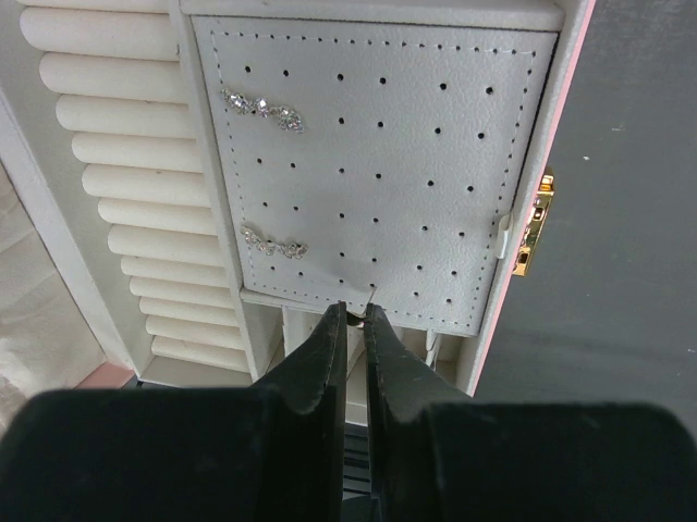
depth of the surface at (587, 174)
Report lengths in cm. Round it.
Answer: 19 centimeters
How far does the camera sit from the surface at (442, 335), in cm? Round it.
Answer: 18 centimeters
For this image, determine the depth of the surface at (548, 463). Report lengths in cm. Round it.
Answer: 3 centimeters
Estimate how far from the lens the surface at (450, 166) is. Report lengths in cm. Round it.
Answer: 12 centimeters
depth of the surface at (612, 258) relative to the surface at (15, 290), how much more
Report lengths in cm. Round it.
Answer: 4 centimeters
